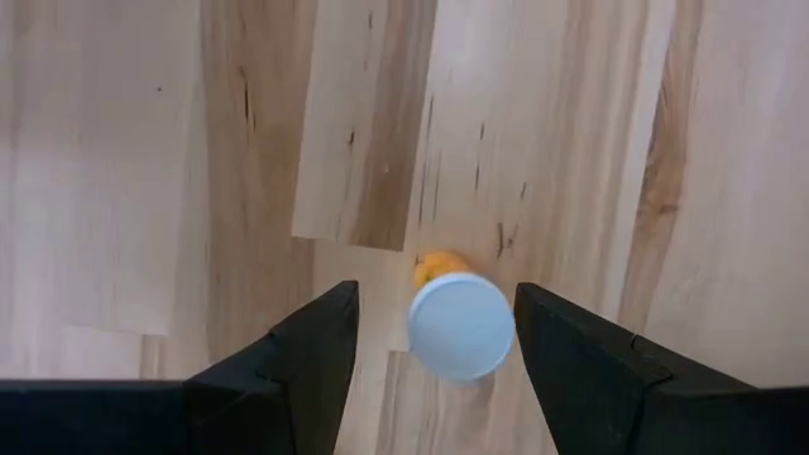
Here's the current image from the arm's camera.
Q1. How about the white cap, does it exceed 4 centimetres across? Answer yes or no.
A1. no

